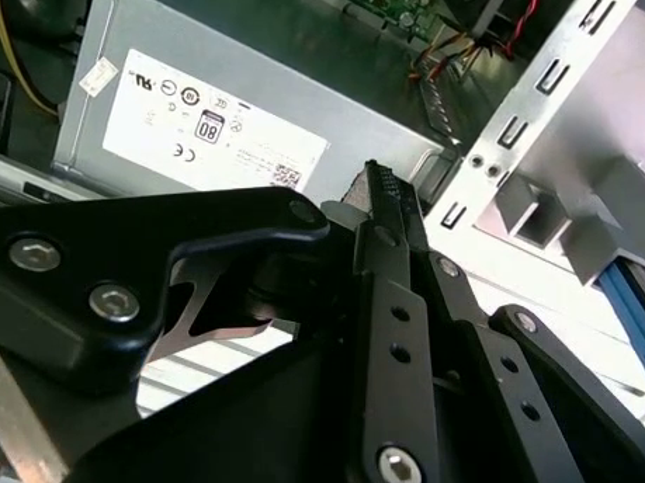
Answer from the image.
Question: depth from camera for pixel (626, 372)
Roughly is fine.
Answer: 0.47 metres

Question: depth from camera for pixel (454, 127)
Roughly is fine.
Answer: 0.23 metres

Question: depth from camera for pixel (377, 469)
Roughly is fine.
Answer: 0.06 metres

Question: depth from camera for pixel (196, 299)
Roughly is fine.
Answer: 0.10 metres

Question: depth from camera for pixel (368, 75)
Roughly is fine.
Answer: 0.24 metres

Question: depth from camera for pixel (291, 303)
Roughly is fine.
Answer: 0.11 metres

